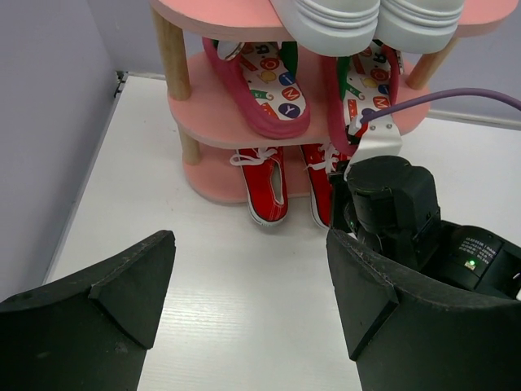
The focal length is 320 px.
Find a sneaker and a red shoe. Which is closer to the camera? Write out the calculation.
Sneaker: pixel (330, 28), depth ≈ 23.9 cm
Red shoe: pixel (261, 164), depth ≈ 54.0 cm
Depths: 23.9 < 54.0
Answer: sneaker
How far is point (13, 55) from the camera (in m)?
0.418
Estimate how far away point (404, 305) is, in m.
0.069
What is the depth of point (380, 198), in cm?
28.2
